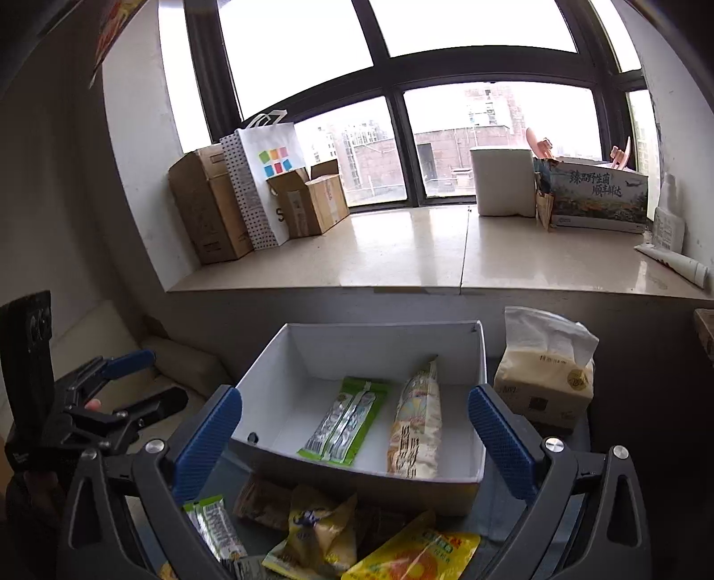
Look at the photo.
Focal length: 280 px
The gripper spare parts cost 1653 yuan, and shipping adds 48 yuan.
Operator: What is the true 3D distance from the tissue pack at [547, 379] to the surface at [344, 359]? Reply in plain English.
Robot: The estimated distance from the surface at [344, 359] to the tissue pack at [547, 379] is 29.0 cm.
Operator: Which one is less deep in the scene, the surface at [296, 95] or the surface at [411, 263]? Reply in plain English.
Robot: For the surface at [296, 95] versus the surface at [411, 263], closer to the camera is the surface at [411, 263].
Operator: Depth check: is the surface at [335, 412] in front of the surface at [306, 254] from the camera's point of view? (yes/no)
Robot: Yes
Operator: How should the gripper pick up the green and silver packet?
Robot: Grip it gently by its edges so that the wrapper doesn't tear and the contents aren't crushed.
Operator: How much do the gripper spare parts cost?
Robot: The gripper spare parts cost 1653 yuan.
Operator: Depth to the tissue pack at [547, 379], please. Reply in plain English.
Robot: The tissue pack at [547, 379] sits 25.4 cm from the camera.
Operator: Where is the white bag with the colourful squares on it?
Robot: It is standing on the windowsill between two cardboard boxes.
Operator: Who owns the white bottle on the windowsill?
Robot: The photo can't show who owns the bottle, so I can't tell.
